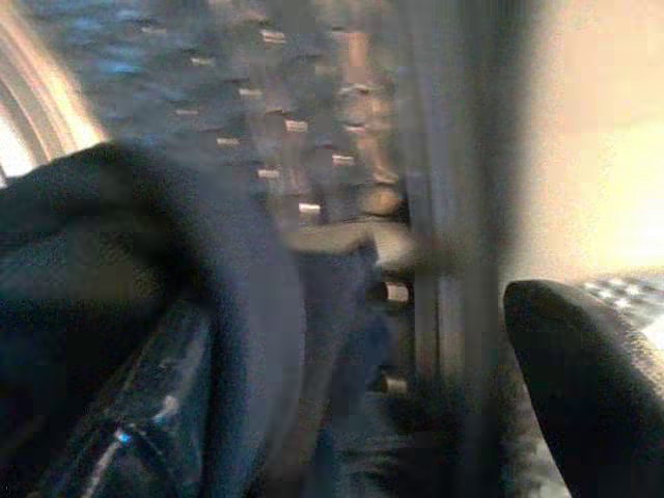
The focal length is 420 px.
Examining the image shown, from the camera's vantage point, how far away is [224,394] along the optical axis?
70mm

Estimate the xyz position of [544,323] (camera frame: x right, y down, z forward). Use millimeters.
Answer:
(42, 15, 84)

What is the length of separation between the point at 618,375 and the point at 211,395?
0.064 m

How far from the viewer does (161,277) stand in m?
0.078

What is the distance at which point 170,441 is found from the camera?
57 mm

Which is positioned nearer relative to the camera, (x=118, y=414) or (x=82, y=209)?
(x=118, y=414)

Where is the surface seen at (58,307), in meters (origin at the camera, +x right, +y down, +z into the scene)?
(-0.052, 0.012, 0.079)

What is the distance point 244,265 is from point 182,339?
0.056ft

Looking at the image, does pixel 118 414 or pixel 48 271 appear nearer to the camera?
pixel 118 414

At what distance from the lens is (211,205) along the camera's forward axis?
7.9 cm

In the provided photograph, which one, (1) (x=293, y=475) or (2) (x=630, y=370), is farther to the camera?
(1) (x=293, y=475)

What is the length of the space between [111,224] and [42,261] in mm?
15

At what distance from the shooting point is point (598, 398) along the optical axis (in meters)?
0.068

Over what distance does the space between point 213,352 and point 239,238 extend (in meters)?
0.021

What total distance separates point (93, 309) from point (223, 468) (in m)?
0.038

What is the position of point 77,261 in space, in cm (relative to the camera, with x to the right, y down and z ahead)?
(-4.9, 0.3, 8.0)

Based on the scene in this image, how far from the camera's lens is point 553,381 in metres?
0.080

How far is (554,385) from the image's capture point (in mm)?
80

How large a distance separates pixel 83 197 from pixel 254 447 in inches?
2.23

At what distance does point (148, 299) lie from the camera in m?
0.078

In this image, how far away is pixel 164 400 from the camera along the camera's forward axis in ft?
0.190
